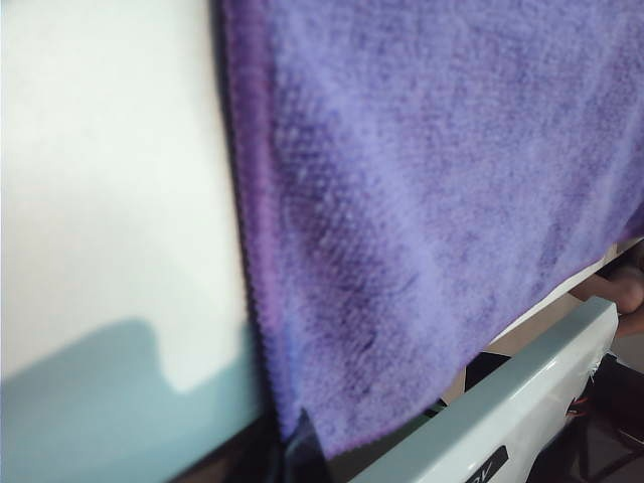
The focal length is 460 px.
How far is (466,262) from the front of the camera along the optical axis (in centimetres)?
13.9

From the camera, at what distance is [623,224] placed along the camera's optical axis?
0.263 meters

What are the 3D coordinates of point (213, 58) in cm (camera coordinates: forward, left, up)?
(6.2, 1.6, 2.5)

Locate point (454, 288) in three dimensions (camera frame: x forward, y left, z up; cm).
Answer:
(13.9, -3.8, -1.4)

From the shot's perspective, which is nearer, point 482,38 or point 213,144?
point 213,144

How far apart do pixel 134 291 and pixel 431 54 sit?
0.224 feet

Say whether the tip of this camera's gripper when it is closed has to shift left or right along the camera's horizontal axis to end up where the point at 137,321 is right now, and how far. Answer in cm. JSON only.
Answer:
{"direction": "left", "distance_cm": 2.0}

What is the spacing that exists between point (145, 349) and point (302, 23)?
0.054 m

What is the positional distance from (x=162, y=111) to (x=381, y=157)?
4.2 centimetres

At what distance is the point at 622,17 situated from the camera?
15.0cm

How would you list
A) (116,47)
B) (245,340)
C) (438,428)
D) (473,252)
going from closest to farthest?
(116,47) → (245,340) → (473,252) → (438,428)

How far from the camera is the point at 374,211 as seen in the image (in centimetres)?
8.5

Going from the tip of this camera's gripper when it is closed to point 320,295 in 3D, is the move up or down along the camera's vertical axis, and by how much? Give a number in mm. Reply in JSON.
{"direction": "up", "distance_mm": 27}

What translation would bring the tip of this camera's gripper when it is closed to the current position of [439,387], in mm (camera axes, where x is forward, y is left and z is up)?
(40, -41, -5)

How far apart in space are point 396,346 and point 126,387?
0.193ft

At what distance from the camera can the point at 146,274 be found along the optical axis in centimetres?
6.6

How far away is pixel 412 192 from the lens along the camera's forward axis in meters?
0.103

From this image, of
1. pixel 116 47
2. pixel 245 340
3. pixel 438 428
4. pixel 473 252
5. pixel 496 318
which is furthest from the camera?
pixel 438 428

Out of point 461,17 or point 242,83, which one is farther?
point 461,17

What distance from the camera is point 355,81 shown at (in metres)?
0.078

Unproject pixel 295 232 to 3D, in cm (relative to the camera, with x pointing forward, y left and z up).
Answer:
(8.1, 0.6, 0.2)

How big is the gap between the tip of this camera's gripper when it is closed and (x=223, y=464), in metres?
0.016

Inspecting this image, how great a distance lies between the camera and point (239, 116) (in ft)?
0.220

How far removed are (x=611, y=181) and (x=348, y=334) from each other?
0.558 feet

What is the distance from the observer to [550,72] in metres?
0.128

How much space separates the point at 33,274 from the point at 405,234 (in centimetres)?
6.6
